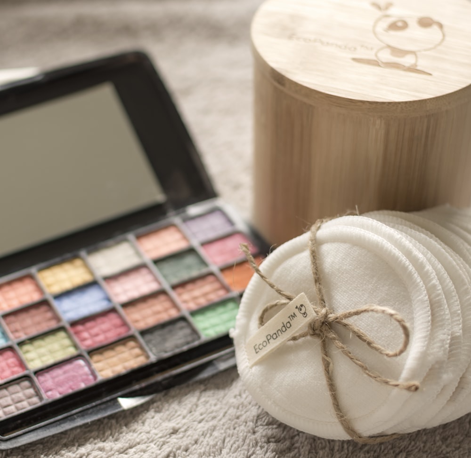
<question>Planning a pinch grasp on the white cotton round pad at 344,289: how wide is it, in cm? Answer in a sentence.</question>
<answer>Side to side, the width of the white cotton round pad at 344,289 is about 7.4 centimeters.</answer>
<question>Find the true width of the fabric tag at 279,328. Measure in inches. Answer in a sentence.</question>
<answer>The fabric tag at 279,328 measures 0.4 inches across.</answer>
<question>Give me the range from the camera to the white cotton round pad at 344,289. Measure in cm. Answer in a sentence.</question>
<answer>From the lens, the white cotton round pad at 344,289 is about 38.2 centimeters away.</answer>
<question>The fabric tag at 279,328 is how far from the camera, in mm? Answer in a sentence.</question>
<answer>Seen from the camera, the fabric tag at 279,328 lies at a depth of 382 millimeters.</answer>
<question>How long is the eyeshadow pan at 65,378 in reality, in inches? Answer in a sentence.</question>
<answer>The estimate for the length of the eyeshadow pan at 65,378 is 0.9 inches.</answer>
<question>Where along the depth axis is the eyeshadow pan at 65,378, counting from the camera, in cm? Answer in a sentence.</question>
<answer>The camera sees the eyeshadow pan at 65,378 at a depth of 42.3 centimeters.</answer>
